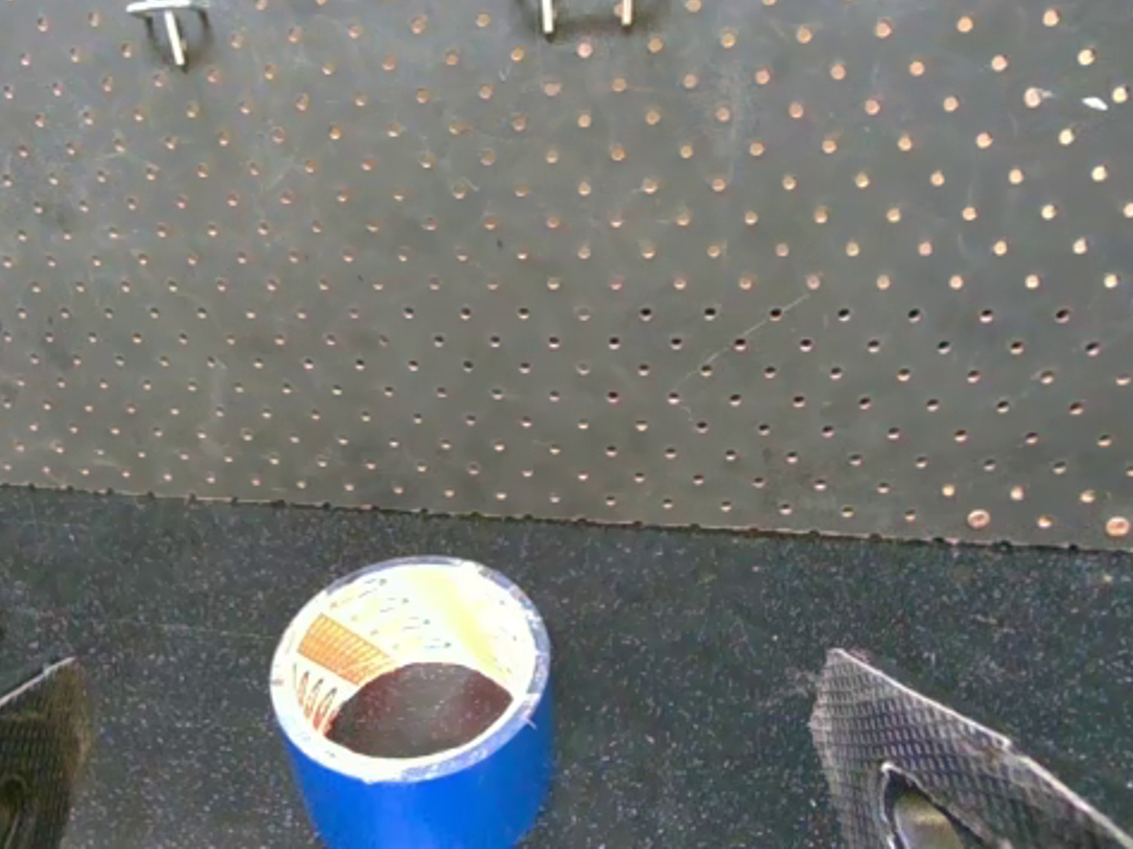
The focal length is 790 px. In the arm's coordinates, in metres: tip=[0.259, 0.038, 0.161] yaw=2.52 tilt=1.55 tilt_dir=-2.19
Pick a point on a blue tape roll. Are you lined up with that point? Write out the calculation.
Blue tape roll: pixel (448, 799)
Where the gripper would land if lowered straight down: below the picture
Gap right in the picture ≈ -0.012 m
Gap up in the picture ≈ 0.064 m
Picture right, in the arm's axes = (cos(yaw), sin(yaw)) = (cos(2.52), sin(2.52)) = (-0.813, 0.582)
Picture up, in the arm's axes = (-sin(yaw), cos(yaw)) = (-0.582, -0.813)
Move = gap right * picture right + gap up * picture up = -0.012 * (-0.813, 0.582) + 0.064 * (-0.582, -0.813) = (-0.027, -0.059) m
Goal = tip + move = (0.259, 0.038) + (-0.027, -0.059) = (0.232, -0.021) m
Distance to move = sqrt((-0.027)^2 + (-0.059)^2) = 0.065 m
Lined up (within 0.02 m)? 0.065 >= 0.02, so no
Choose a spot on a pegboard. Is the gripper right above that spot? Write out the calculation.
Pegboard: pixel (739, 261)
Where the gripper would land if lowered straight down: below the picture
Gap right in the picture ≈ 0.109 m
Gap up in the picture ≈ 0.236 m
Picture right, in the arm's axes = (cos(yaw), sin(yaw)) = (cos(2.52), sin(2.52)) = (-0.813, 0.582)
Picture up, in the arm's axes = (-sin(yaw), cos(yaw)) = (-0.582, -0.813)
Move = gap right * picture right + gap up * picture up = 0.109 * (-0.813, 0.582) + 0.236 * (-0.582, -0.813) = (-0.226, -0.128) m
Goal = tip + move = (0.259, 0.038) + (-0.226, -0.128) = (0.033, -0.090) m
Distance to move = sqrt((-0.226)^2 + (-0.128)^2) = 0.260 m
Lined up (within 0.02 m)? 0.260 >= 0.02, so no
